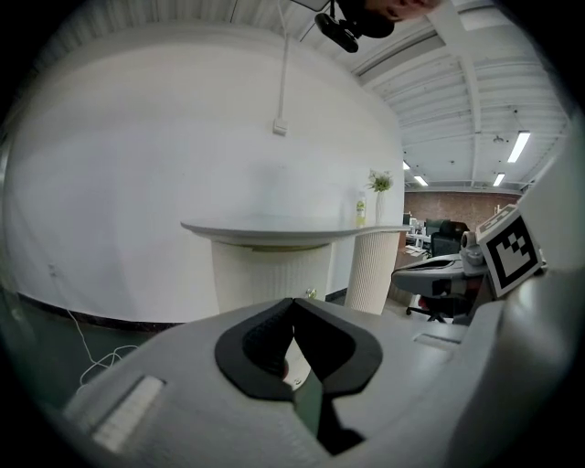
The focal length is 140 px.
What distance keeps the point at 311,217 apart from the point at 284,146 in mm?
512

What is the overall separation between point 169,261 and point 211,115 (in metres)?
0.866

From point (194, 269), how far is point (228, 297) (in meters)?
0.517

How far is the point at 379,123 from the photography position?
1.287 m

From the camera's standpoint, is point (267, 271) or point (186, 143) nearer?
point (267, 271)

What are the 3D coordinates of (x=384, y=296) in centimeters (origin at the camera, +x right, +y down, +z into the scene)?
(64.9, 44.9, 82.9)

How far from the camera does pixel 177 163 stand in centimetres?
56.2

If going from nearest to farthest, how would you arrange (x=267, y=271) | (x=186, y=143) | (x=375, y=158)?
(x=267, y=271) < (x=186, y=143) < (x=375, y=158)

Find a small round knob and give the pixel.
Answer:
[311, 295]

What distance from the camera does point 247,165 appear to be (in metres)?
0.733

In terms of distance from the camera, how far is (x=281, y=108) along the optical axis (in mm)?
758

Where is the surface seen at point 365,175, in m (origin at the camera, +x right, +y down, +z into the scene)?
(0.706, -0.573, 1.205)

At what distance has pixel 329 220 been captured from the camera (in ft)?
3.474

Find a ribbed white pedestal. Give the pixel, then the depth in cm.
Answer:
(266, 273), 29.4 cm

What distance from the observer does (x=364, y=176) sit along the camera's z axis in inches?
47.31

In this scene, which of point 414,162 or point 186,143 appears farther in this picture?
point 414,162

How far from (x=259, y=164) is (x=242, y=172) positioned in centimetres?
11.3

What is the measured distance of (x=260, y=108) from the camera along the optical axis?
2.302ft

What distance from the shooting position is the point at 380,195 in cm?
85.1
